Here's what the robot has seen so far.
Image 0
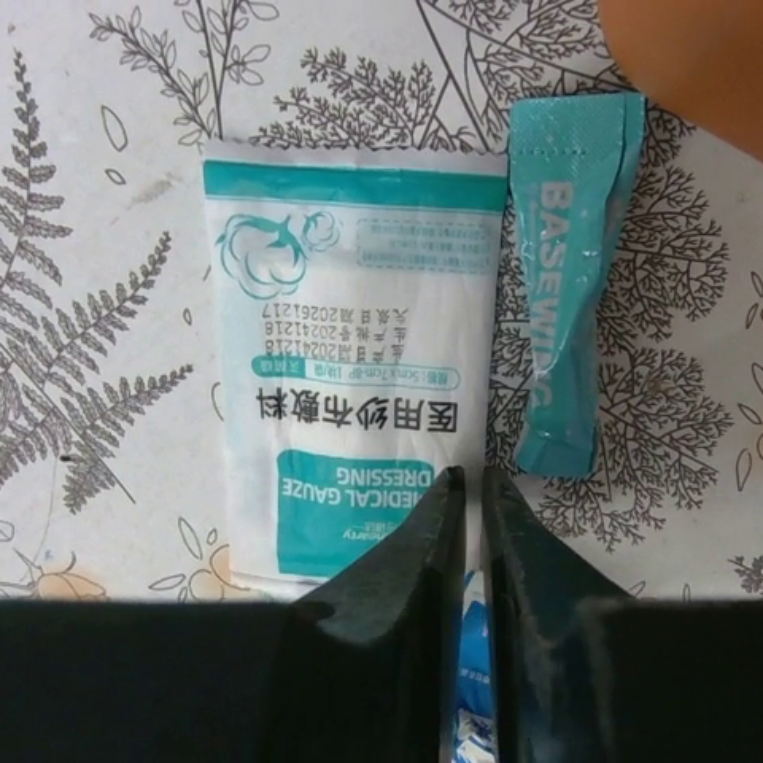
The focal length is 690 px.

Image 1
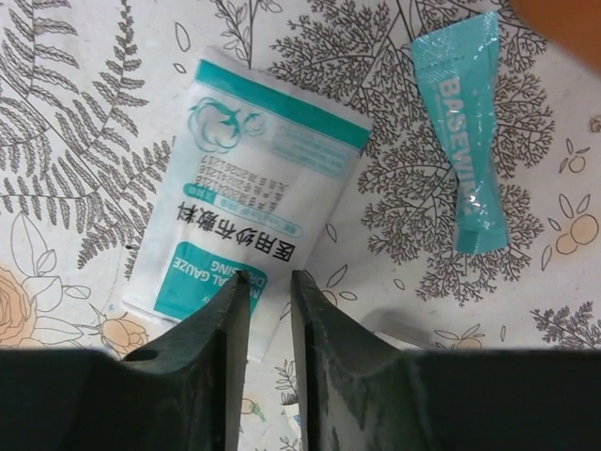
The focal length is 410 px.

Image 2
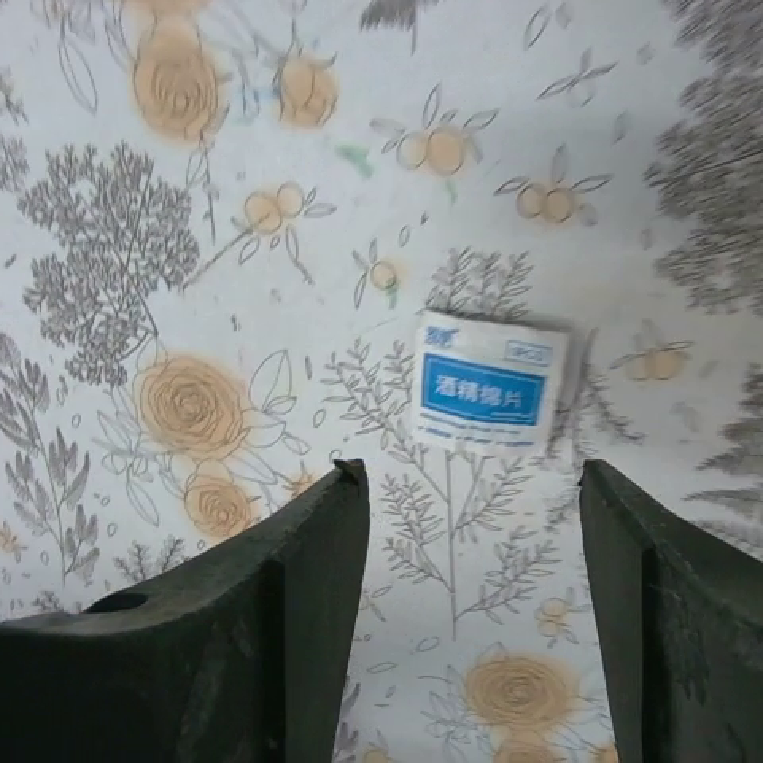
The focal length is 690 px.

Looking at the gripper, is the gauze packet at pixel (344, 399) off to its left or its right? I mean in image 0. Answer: Looks like left.
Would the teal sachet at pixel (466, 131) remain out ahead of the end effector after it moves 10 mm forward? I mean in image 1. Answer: Yes.
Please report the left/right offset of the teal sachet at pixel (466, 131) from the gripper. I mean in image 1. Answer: 61 mm to the right or so.
